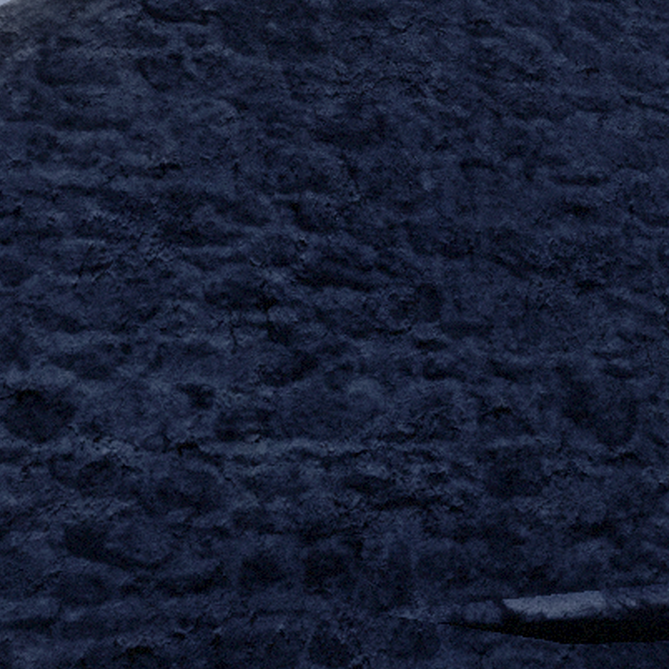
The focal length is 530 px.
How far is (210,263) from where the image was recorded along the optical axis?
216cm

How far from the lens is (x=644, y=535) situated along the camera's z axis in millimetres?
2391

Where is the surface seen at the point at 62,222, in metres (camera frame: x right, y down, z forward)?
(-1.08, -0.44, 2.04)

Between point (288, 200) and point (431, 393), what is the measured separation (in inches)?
40.2

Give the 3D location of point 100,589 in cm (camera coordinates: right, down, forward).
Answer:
(-84, 92, 179)

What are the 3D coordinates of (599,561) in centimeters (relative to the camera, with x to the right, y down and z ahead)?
(111, 97, 231)

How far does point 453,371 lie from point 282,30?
5.65ft

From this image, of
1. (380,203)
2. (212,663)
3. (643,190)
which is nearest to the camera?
(212,663)

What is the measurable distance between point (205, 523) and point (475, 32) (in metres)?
2.60

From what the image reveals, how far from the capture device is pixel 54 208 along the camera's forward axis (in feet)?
6.71

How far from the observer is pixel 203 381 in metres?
2.04

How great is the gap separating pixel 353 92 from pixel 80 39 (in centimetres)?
120

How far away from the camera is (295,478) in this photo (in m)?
2.05

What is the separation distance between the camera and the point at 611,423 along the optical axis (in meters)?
2.46

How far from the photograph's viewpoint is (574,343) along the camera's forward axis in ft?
8.21

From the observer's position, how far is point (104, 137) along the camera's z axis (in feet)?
7.10

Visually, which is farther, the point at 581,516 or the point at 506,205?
the point at 506,205

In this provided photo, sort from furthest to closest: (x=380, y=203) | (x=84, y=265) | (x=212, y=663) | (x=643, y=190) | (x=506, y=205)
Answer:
(x=643, y=190) → (x=506, y=205) → (x=380, y=203) → (x=84, y=265) → (x=212, y=663)

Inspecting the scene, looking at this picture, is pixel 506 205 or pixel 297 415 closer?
pixel 297 415

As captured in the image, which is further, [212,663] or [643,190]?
[643,190]

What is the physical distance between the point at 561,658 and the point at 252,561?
1326mm

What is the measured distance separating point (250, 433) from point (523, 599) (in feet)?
4.27

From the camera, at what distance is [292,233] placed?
7.48ft
